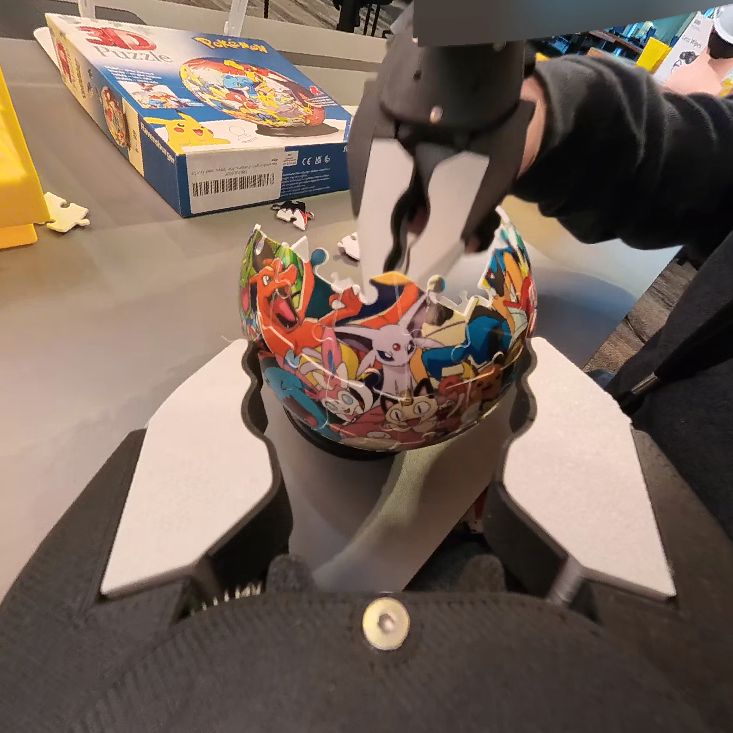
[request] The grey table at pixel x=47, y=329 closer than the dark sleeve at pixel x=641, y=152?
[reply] Yes.
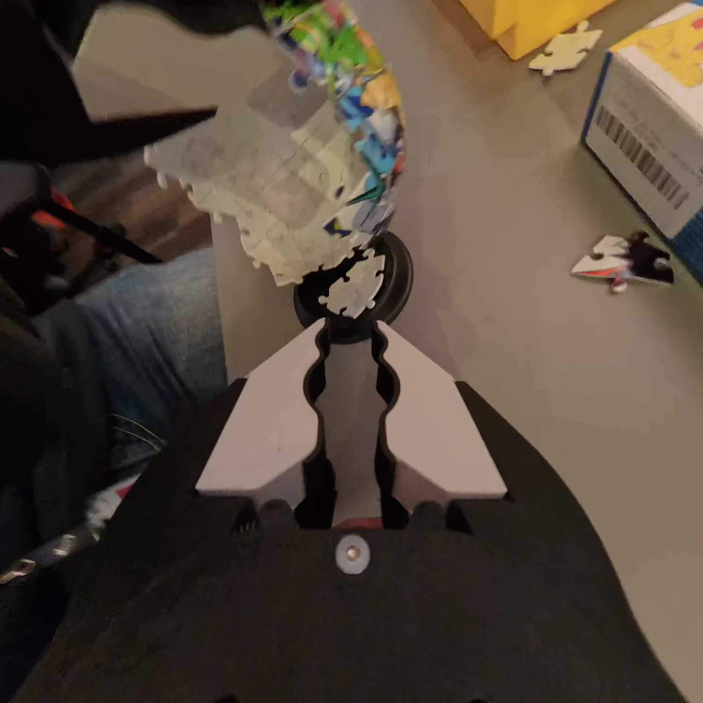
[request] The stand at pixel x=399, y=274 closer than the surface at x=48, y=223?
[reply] Yes.
